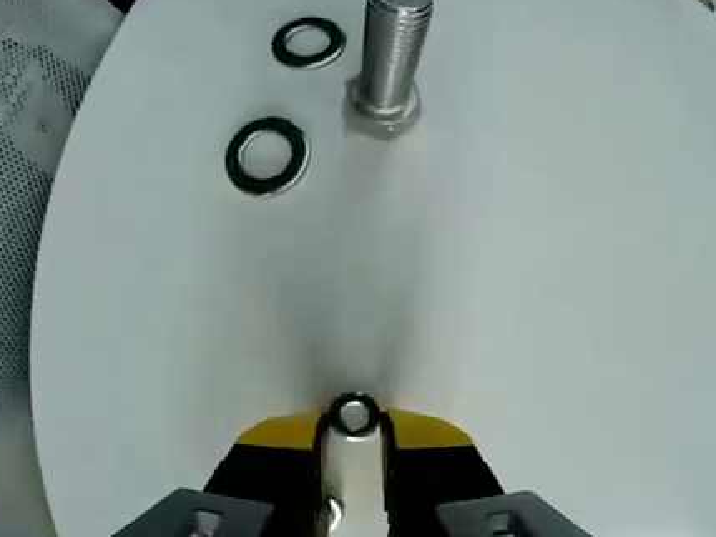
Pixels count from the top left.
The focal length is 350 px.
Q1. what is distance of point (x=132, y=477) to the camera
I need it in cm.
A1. Looks like 11.6cm.

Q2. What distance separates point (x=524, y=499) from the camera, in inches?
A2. Around 2.3in.

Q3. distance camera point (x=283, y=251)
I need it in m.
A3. About 0.131m from the camera.

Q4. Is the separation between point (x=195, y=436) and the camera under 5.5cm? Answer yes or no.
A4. No.

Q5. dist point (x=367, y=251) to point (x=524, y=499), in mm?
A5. It comes to 99mm.

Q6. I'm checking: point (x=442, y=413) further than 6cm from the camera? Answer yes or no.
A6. Yes.

